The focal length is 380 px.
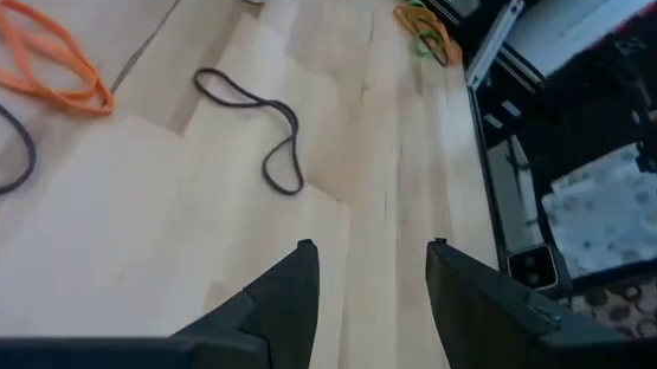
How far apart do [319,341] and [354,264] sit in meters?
0.063

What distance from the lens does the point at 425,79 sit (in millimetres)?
489

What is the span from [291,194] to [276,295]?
0.197 meters

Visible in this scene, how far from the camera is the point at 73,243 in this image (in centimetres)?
17.8

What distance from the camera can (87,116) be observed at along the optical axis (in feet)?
0.690

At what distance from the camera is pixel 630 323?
1.722m

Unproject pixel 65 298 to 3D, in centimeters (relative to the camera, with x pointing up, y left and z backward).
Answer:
(-4.9, 11.4, -16.7)

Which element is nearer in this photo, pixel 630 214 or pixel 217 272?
pixel 217 272

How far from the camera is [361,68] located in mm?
409

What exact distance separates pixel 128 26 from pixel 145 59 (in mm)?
27

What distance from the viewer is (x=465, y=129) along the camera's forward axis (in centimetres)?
49.2

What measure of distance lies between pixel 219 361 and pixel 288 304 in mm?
29

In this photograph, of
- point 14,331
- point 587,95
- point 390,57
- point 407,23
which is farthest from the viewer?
point 587,95

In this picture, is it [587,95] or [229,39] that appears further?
[587,95]

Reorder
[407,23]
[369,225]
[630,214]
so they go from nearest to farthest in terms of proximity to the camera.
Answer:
1. [369,225]
2. [407,23]
3. [630,214]

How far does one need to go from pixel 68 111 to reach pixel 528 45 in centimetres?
436.5

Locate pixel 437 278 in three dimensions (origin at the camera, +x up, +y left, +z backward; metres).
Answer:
(-0.023, -0.027, -0.094)

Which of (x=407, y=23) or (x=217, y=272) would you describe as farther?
(x=407, y=23)

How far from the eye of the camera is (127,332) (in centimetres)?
17.4

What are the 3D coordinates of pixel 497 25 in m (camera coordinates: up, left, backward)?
(0.242, -0.257, -0.575)

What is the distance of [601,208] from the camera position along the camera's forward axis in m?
2.025

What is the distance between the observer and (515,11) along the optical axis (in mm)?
572

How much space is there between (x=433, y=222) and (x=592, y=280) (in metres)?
2.118
